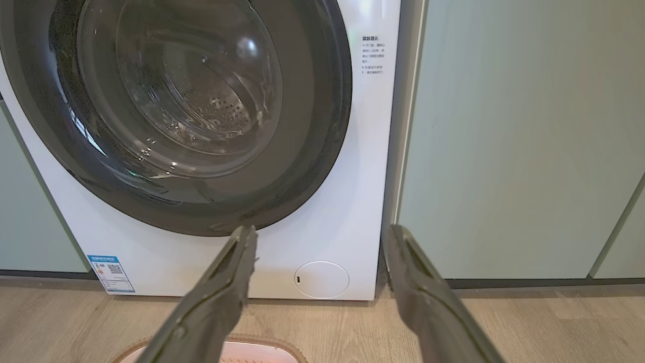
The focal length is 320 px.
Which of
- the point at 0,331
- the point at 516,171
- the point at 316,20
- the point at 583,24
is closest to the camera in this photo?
the point at 316,20

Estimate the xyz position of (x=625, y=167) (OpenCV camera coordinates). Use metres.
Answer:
(0.521, -0.025, 0.541)

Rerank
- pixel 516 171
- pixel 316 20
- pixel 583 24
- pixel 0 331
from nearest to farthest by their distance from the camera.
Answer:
pixel 316 20, pixel 583 24, pixel 516 171, pixel 0 331

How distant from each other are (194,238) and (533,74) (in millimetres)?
624

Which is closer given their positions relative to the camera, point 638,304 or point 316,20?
point 316,20

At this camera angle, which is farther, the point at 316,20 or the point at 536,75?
the point at 536,75

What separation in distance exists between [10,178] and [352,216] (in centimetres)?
62.7

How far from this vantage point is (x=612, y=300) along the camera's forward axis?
0.703m

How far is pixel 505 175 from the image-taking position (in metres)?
0.543

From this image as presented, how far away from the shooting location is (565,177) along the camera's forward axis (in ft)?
1.792

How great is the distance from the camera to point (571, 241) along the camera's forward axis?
616 mm

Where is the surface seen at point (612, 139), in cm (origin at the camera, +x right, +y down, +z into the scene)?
(47.3, -6.8, 51.6)

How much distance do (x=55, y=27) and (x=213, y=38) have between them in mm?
208

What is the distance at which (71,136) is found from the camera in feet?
1.585

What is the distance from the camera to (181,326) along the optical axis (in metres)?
0.073

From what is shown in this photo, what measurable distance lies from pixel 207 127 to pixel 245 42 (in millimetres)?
150

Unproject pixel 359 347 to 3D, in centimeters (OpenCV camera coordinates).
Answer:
(7.1, 32.1, 62.2)

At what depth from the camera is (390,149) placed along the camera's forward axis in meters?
0.519

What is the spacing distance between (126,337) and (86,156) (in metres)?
0.390

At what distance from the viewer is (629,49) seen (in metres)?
0.450

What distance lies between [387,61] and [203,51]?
0.852 ft

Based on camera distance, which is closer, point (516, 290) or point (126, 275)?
point (126, 275)

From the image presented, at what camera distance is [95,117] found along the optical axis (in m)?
0.490
